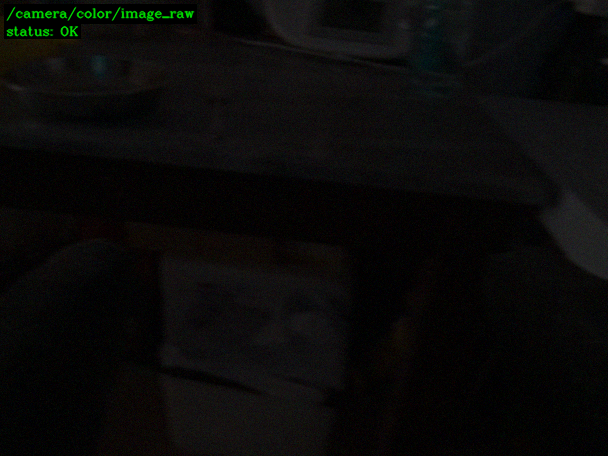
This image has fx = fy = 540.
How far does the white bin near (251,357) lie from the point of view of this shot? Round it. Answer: 90 cm
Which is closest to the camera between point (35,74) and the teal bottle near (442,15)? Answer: point (35,74)
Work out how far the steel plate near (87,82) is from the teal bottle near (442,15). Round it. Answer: 40 cm
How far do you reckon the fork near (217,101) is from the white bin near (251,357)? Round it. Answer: 49 cm
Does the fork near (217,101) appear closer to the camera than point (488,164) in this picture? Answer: no
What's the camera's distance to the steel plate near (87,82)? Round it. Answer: 55 cm
